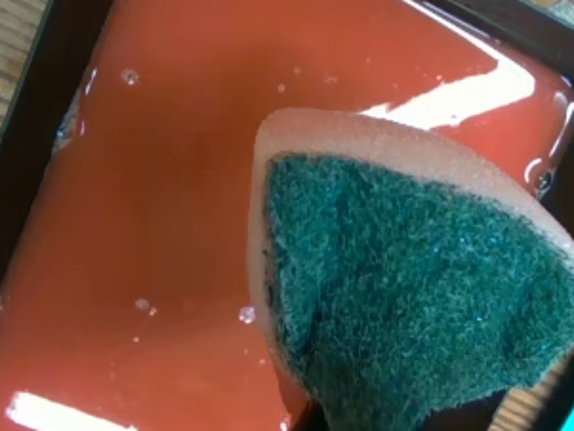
From this vantage point, how far off is the spot at pixel x=56, y=136, in cm? A rough figure will do. ~22 cm
Taking depth into account, what's the distance between the spot at pixel x=81, y=134 and the spot at pixel x=233, y=189, in cm? A rough figure will do. ~6 cm
does the spot at pixel x=452, y=328 sit further than 20 cm away from the lens
True or false? false
What's the straight distance from the spot at pixel x=452, y=328 over to the spot at pixel x=323, y=23, in cm? A rough figure will do. ~16 cm
i need the depth for the spot at pixel x=323, y=23
Give it in cm. A rough figure will do. ~22 cm
Looking at this photo, what's the depth of the spot at pixel x=233, y=189, in cm? A rough figure will do. ~23 cm
